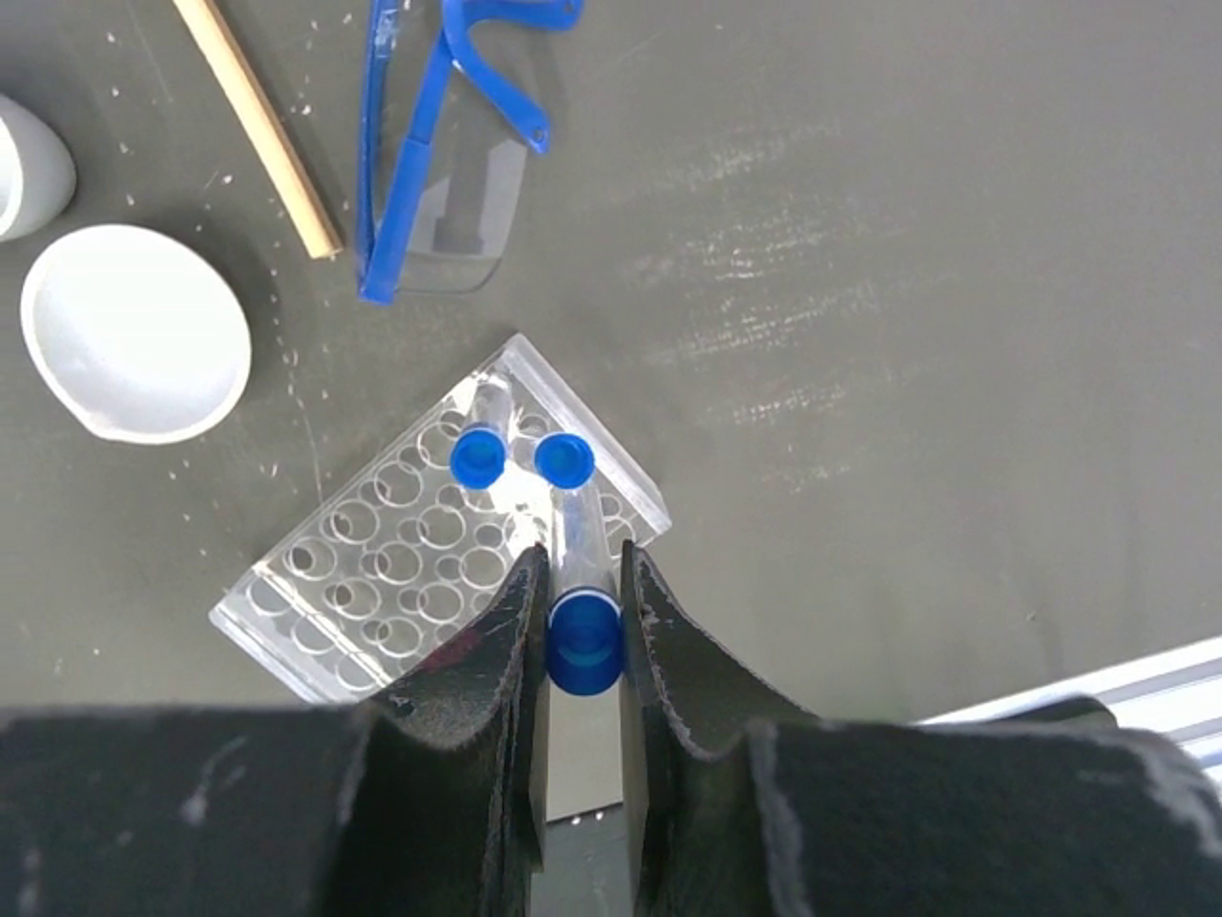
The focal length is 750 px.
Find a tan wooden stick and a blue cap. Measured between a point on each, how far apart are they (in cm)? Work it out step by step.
Tan wooden stick: pixel (302, 191), depth ≈ 22.3 cm
Blue cap: pixel (583, 621), depth ≈ 12.4 cm
Offset across the image ≈ 13.9 cm
Depth offset = 22.3 - 12.4 = 9.9 cm
Distance = √(offset across the image² + depth offset²) = √(13.9² + 9.9²) = 17.1 cm
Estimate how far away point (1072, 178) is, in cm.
24.5
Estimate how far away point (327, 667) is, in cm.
28.1
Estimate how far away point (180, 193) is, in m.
0.23
